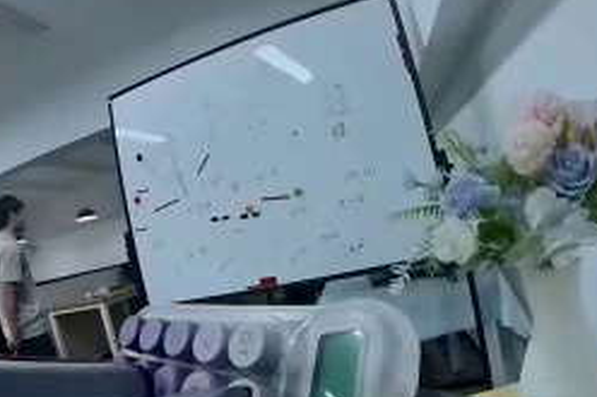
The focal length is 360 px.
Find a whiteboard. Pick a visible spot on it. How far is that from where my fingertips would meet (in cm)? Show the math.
Where the fingertips would meet: pixel (309, 382), depth ~ 10.7 cm
Whiteboard: pixel (268, 157), depth ~ 117.0 cm
Ahead = object depth - fingertip depth = 117.0 - 10.7 = 106.3 cm
Right of the fingertips ~ -20.0 cm
Down from the fingertips ~ -23.1 cm
Total distance = sqrt(ahead**2 + right**2 + down**2) = sqrt(106.3**2 + (-20.0)**2 + (-23.1)**2) = 110.6 cm
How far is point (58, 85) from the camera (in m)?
2.642
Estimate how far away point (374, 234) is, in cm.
110.7
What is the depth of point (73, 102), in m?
2.626
